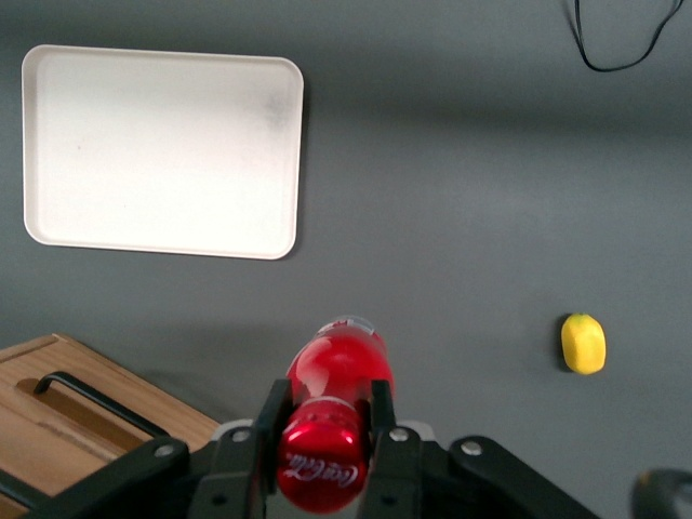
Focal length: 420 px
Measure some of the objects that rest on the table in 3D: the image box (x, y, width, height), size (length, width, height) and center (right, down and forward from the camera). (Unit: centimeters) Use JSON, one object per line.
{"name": "yellow lemon", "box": [561, 314, 46, 61], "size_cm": [7.6, 4.5, 4.9], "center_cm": [31.3, 11.0, 55.5]}

